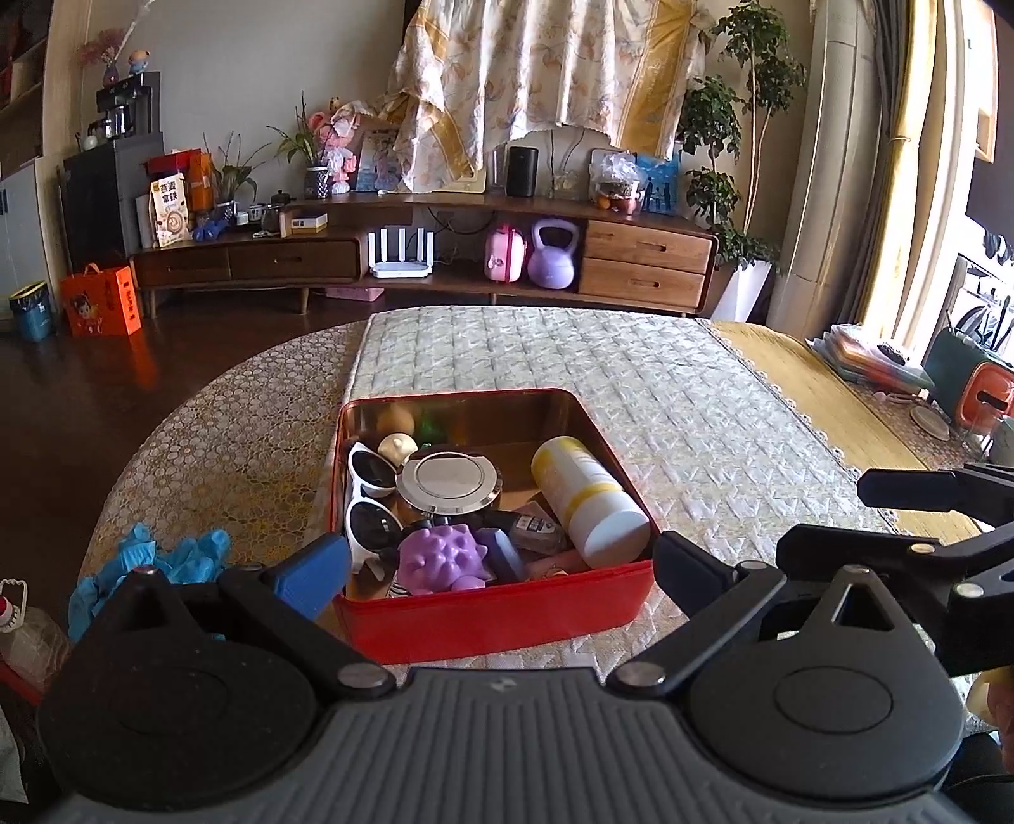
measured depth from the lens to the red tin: 222 mm.
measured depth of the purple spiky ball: 244 mm.
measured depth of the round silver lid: 325 mm.
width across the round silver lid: 71 mm.
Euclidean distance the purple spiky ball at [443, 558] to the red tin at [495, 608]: 40 mm.
